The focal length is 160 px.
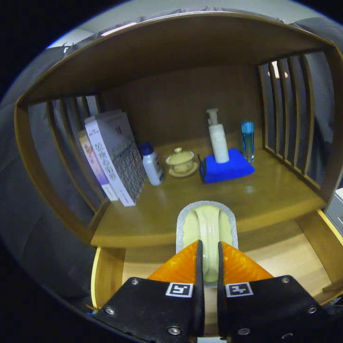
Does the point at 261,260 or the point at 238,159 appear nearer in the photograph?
the point at 261,260

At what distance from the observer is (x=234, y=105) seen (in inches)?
16.92

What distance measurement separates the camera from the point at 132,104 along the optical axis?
17.78 inches

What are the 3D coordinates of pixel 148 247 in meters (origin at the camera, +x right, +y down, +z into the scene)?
(-0.052, 0.161, 0.263)

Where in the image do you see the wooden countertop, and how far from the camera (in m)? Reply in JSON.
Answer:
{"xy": [276, 195], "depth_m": 0.272}

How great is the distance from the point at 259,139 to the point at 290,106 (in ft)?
0.741

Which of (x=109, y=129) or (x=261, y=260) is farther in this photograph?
(x=109, y=129)

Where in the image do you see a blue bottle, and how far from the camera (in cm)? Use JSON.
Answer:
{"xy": [247, 138], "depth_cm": 38.4}

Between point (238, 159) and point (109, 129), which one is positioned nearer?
point (109, 129)

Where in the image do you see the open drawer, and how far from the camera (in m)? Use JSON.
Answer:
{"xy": [331, 245], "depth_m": 0.139}

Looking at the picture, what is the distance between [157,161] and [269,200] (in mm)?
299

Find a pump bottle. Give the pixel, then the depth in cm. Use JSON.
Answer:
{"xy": [218, 138], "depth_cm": 41.0}

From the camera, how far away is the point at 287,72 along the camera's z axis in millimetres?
222

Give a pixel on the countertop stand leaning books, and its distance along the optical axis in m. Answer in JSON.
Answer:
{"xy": [117, 157], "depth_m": 0.346}

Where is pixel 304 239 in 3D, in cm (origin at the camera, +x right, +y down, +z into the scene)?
(29.6, 18.5, 23.0)

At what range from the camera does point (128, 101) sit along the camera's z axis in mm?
447

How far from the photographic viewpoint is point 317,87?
1.669 feet

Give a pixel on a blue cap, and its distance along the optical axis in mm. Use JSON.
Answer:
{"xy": [147, 148], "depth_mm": 395}

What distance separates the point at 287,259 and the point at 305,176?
0.756ft

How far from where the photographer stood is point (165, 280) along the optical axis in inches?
2.89

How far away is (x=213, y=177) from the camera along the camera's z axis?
1.248 feet

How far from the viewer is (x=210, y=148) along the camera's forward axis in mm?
511

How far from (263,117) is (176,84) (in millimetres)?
305
